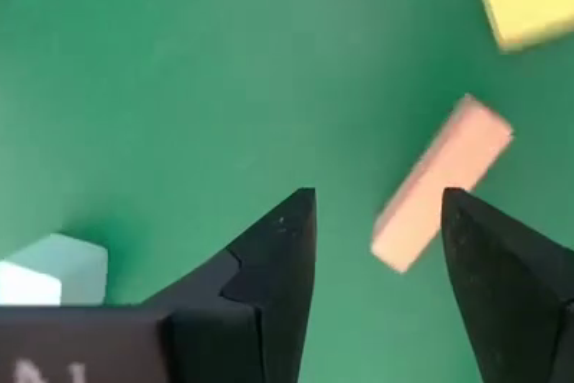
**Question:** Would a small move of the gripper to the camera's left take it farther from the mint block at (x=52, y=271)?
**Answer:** No

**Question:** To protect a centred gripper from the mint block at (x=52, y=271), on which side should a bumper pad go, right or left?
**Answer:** Left

